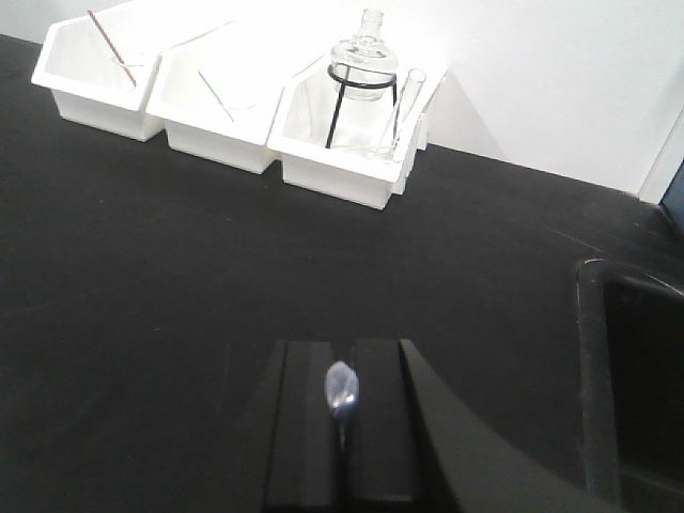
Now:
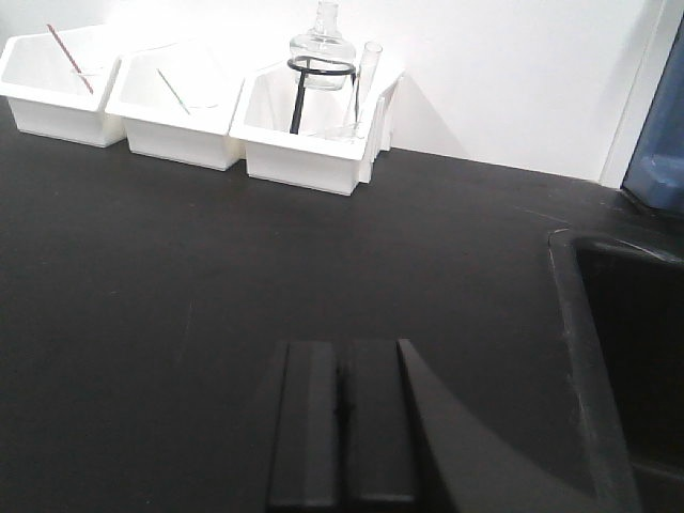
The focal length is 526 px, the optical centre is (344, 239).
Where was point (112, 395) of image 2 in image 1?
[161, 448]
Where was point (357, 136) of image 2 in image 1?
[394, 159]
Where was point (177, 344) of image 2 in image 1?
[218, 391]
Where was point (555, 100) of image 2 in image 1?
[601, 111]
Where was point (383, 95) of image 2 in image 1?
[423, 111]
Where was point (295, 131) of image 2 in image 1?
[332, 145]
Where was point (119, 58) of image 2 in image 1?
[159, 54]
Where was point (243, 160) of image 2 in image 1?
[278, 162]
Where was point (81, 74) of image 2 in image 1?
[123, 64]
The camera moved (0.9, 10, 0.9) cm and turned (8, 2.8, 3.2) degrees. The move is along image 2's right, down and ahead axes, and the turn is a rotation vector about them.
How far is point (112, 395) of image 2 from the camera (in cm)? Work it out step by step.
Match in image 1: (161, 448)
Lens distortion: small
Corrected for the turn = (161, 448) rotated by (-8, -2.8, -3.2) degrees = (133, 556)
Parallax in y = 556 - 395 = 161 px
Pixels from centre = 556 - 239 = 317 px
Depth = (focal length * move down - pixels from centre * move ahead) / parallax = (526 * 10 - 317 * 0.9) / 161 = (5260 - 285.3) / 161 = 4974.7 / 161 = 30.9 cm
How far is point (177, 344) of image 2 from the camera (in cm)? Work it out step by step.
Match in image 1: (218, 391)
Lens distortion: small
Corrected for the turn = (218, 391) rotated by (-8, -2.8, -3.2) degrees = (194, 485)
Parallax in y = 485 - 344 = 141 px
Pixels from centre = 485 - 239 = 246 px
Depth = (focal length * move down - pixels from centre * move ahead) / parallax = (526 * 10 - 246 * 0.9) / 141 = (5260 - 221.4) / 141 = 5038.6 / 141 = 35.7 cm
